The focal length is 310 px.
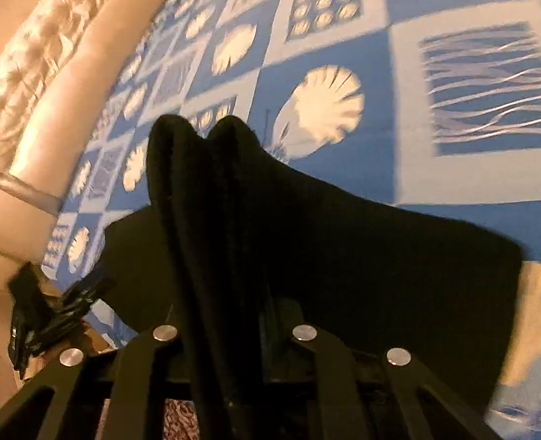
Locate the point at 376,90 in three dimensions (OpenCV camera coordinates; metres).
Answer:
(0.126, -0.146, 0.315)

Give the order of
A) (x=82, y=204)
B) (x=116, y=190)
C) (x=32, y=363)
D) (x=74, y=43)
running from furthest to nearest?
(x=74, y=43) → (x=82, y=204) → (x=116, y=190) → (x=32, y=363)

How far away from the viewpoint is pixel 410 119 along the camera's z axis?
10.98 inches

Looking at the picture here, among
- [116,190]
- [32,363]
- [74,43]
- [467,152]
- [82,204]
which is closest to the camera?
[467,152]

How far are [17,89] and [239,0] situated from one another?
92.5 centimetres

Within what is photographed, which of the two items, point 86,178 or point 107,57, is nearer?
point 86,178

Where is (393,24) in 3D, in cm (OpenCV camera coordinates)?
(17.4, -25.4, 32.3)

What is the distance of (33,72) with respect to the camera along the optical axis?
83.6cm

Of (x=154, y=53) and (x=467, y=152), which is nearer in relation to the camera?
(x=467, y=152)

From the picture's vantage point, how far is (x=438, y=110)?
26.1cm

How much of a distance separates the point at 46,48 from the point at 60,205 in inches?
26.96

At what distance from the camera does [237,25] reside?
0.592m

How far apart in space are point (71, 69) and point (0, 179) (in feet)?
1.730

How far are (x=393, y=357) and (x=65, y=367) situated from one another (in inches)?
3.29

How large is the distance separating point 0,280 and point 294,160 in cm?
112.4

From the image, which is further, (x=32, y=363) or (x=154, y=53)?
(x=154, y=53)

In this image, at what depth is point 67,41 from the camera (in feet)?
2.991

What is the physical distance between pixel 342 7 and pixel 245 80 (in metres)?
0.212

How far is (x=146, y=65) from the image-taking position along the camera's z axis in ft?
3.012

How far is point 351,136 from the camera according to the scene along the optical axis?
1.051 ft

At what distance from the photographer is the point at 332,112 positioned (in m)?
0.347

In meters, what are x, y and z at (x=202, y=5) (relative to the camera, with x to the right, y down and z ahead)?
(-0.209, -0.715, 0.820)

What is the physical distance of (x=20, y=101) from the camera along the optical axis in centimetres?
81.0
